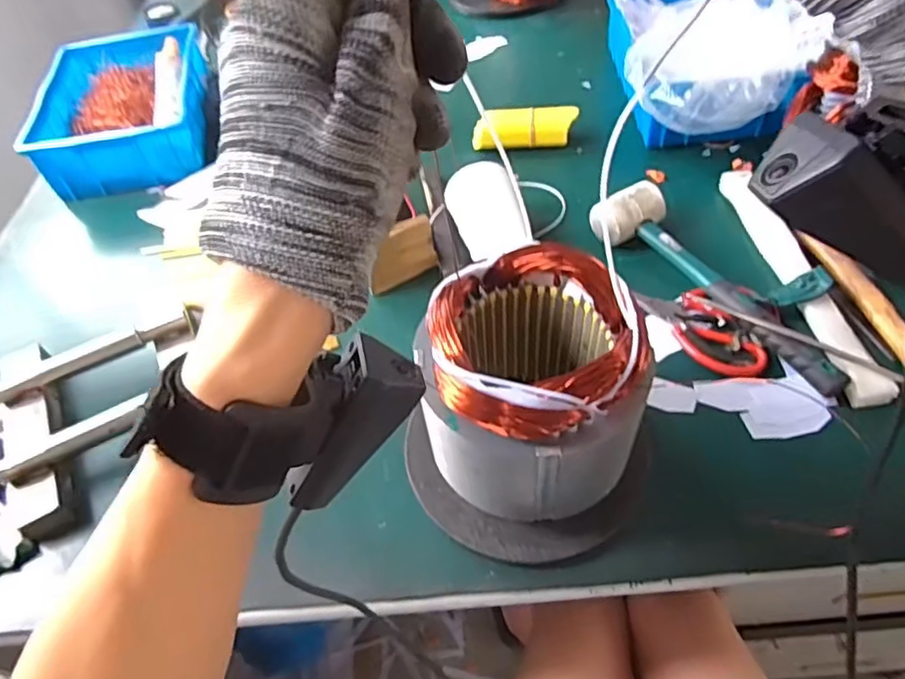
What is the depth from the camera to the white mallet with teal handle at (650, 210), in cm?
58.4
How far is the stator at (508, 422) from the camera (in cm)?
42.7
